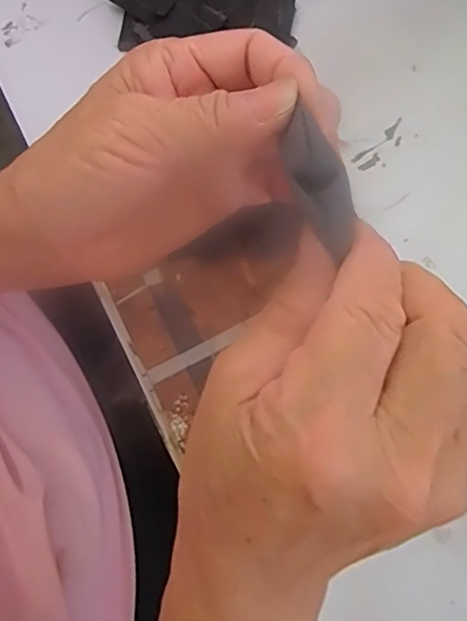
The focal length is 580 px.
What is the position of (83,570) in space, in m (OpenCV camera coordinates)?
(-0.085, 0.138, 0.357)

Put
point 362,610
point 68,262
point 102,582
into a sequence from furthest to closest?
point 362,610, point 102,582, point 68,262

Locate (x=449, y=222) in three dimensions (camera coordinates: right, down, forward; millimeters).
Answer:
(155, -68, 424)

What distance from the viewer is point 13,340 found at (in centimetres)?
40.0

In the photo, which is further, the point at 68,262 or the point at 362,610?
the point at 362,610

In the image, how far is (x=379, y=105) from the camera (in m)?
0.420

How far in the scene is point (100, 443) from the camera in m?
0.433

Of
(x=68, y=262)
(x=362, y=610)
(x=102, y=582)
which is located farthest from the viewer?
(x=362, y=610)

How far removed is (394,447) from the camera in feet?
0.491

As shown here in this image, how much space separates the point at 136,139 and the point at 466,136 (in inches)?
13.43

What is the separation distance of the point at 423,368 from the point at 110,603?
0.914 feet

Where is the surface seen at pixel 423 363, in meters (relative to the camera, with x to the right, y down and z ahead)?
(0.047, 0.011, 0.154)

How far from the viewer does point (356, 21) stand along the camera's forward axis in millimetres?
419

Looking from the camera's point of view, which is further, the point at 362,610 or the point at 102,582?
the point at 362,610

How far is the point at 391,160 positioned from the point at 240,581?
0.323 m

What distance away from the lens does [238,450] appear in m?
0.159

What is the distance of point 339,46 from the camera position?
1.367ft

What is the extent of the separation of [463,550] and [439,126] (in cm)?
28.4

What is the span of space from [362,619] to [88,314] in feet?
0.855

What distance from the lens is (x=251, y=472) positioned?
0.507 ft

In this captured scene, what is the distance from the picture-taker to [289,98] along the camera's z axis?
0.164 metres

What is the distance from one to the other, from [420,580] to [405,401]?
314 millimetres
